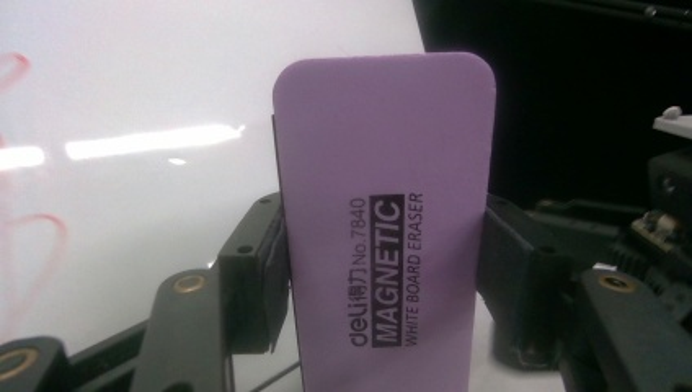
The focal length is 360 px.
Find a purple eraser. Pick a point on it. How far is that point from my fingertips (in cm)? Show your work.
Where the fingertips would meet: pixel (376, 219), depth ≈ 11.4 cm
Purple eraser: pixel (385, 118), depth ≈ 7.9 cm
Ahead = object depth - fingertip depth = 7.9 - 11.4 = -3.5 cm
Right of the fingertips ≈ -0.1 cm
Down from the fingertips ≈ -2.5 cm
Distance = sqrt(ahead^2 + right^2 + down^2) = sqrt((-3.5)^2 + (-0.1)^2 + (-2.5)^2) = 4.3 cm
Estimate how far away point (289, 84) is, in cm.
7.7
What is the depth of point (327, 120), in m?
0.08
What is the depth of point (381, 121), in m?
0.08
